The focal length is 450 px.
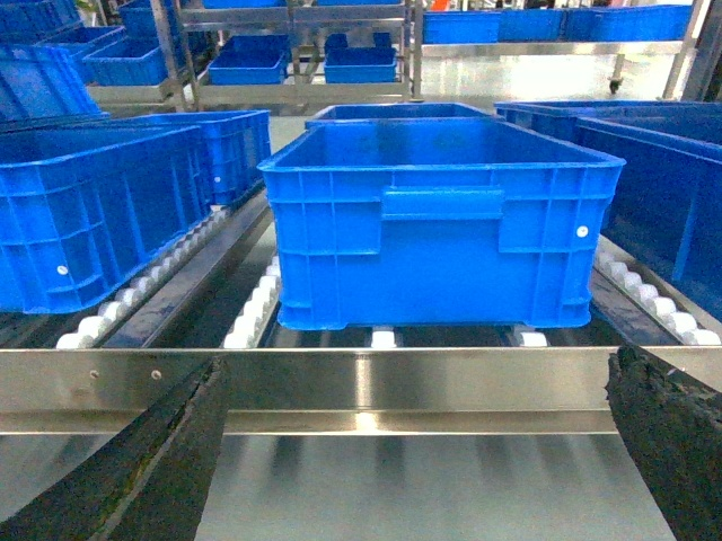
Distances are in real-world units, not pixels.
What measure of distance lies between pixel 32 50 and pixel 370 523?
1189mm

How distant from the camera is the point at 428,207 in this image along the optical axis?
37.9 centimetres

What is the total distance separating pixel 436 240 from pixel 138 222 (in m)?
0.39

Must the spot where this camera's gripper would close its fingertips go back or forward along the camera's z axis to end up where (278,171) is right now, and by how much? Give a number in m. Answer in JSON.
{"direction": "forward", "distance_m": 0.278}

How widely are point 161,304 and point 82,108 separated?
920mm

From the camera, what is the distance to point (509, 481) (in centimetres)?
68.9

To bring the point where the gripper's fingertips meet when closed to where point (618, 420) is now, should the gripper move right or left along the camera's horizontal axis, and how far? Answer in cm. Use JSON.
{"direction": "right", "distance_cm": 4.5}

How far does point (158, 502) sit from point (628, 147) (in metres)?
0.71

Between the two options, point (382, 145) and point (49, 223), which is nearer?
point (49, 223)

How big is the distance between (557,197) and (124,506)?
392 millimetres

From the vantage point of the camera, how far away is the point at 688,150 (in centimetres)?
49.8

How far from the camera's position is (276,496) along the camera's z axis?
0.67m

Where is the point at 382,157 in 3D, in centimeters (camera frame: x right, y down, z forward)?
(2.8, -21.7, 79.6)

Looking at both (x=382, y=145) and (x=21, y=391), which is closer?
(x=21, y=391)

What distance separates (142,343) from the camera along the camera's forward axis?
411 millimetres

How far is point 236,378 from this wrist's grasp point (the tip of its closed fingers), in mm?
331

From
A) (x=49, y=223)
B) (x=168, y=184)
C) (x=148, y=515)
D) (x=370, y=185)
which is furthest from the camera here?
(x=168, y=184)

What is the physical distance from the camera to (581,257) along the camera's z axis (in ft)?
1.37

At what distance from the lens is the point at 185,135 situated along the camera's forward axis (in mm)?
739

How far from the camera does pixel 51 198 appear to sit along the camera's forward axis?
0.45m

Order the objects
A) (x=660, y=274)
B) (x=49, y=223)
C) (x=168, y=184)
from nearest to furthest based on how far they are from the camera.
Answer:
(x=49, y=223), (x=660, y=274), (x=168, y=184)

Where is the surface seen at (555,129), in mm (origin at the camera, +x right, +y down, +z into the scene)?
(351, -282, 838)

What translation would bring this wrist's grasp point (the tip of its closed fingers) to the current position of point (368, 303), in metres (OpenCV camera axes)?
(-0.008, 0.000, 0.337)

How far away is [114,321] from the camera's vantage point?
1.662 feet

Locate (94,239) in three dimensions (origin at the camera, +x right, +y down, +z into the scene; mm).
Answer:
(-301, -45, 496)

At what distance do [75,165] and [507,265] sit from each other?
0.45m

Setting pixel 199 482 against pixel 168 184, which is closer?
pixel 199 482
